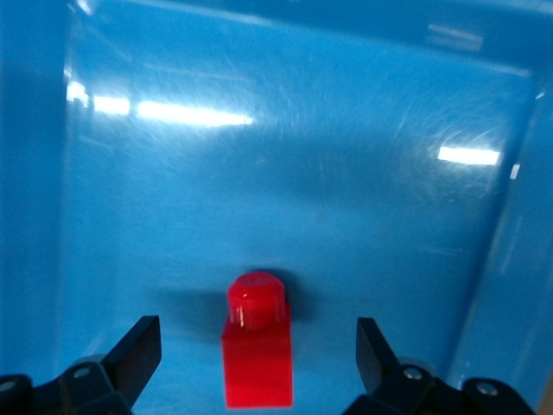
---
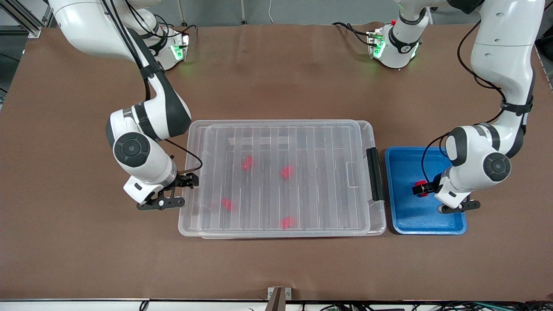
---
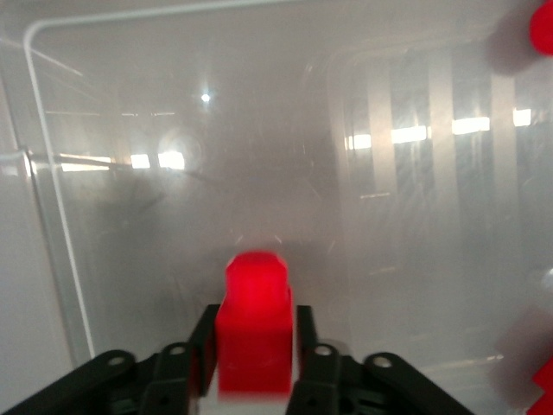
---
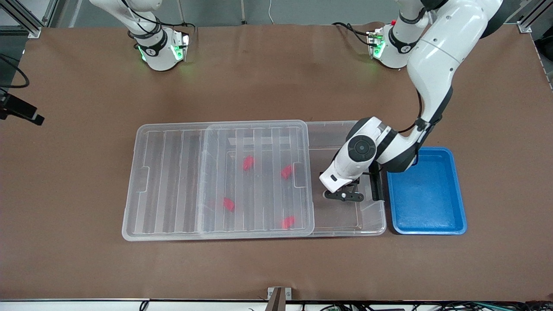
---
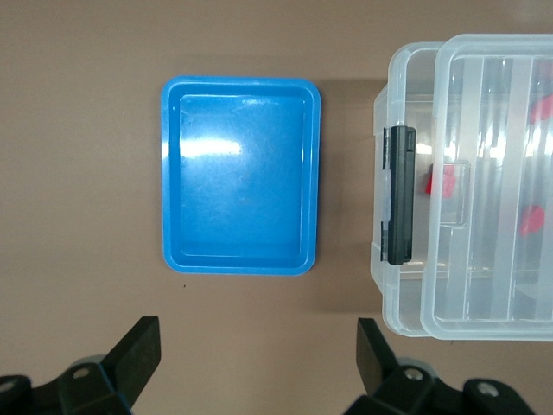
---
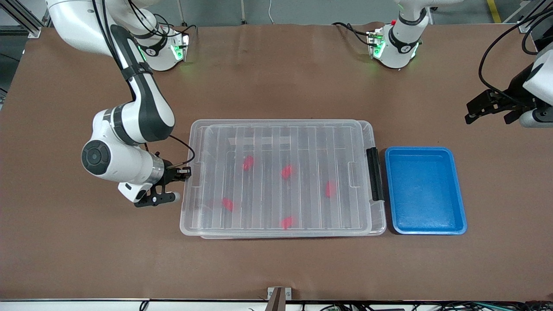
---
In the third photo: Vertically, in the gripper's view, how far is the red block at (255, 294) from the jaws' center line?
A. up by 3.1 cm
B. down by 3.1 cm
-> A
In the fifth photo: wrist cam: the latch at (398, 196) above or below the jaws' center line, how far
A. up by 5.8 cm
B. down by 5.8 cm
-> A
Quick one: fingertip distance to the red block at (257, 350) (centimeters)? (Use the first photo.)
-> 1.9 cm
